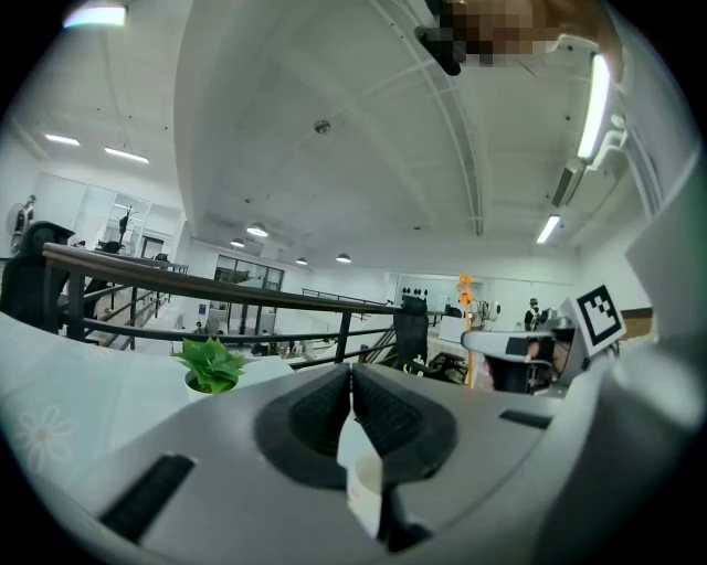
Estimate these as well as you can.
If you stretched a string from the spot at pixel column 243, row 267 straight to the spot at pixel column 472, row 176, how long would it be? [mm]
7163 mm
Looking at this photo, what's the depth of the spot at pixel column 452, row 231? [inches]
177.3 in
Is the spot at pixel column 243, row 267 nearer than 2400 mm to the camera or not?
No
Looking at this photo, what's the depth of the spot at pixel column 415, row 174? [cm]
275.8 cm
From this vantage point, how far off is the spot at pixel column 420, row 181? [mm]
2902 mm
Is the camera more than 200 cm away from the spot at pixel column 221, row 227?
Yes
